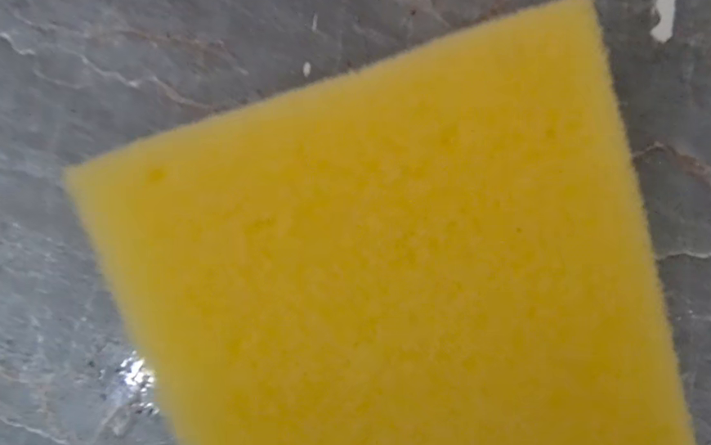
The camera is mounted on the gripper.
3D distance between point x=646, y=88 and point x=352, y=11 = 5.5 cm
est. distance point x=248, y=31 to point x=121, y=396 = 6.7 cm
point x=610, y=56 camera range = 9.5 cm
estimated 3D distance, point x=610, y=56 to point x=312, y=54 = 5.4 cm
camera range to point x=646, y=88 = 9.5 cm
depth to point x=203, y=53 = 10.4 cm
